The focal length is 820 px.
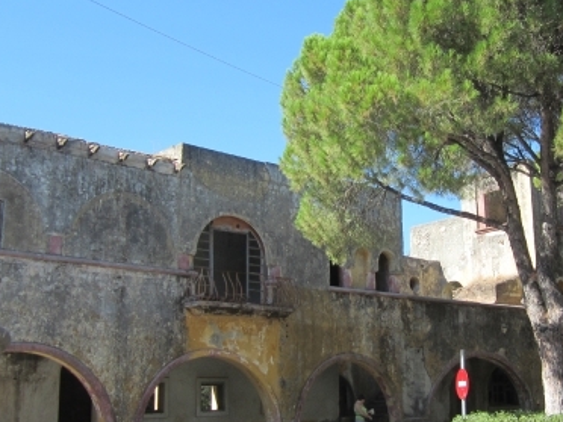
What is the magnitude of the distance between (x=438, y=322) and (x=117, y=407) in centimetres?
1005

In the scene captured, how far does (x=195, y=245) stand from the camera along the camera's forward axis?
761 inches

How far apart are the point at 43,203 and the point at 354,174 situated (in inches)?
278

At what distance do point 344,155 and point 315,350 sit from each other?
26.3ft

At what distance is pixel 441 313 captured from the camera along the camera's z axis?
23.4 m

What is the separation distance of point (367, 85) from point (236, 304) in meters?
7.44

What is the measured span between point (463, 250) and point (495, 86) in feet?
54.9

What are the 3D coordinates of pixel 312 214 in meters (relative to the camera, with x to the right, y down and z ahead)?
(0.65, 0.07, 17.15)

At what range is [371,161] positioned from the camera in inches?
550

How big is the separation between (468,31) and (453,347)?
40.7ft

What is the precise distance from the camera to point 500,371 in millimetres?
27709

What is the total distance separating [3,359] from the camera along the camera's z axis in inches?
737

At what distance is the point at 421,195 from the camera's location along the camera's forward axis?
1477 centimetres

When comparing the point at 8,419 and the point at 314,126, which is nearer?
the point at 314,126

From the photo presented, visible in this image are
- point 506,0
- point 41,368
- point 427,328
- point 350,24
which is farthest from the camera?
point 427,328

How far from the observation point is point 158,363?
18082 mm

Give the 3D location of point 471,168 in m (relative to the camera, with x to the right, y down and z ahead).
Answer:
(3.80, -0.85, 16.18)

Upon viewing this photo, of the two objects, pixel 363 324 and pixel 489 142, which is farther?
pixel 363 324

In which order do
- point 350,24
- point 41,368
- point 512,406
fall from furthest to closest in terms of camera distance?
1. point 512,406
2. point 41,368
3. point 350,24

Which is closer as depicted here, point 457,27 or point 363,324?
point 457,27

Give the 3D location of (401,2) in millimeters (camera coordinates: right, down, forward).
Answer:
(1997, -3455, 13609)

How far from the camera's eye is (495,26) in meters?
13.0

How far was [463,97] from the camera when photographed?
1288 centimetres
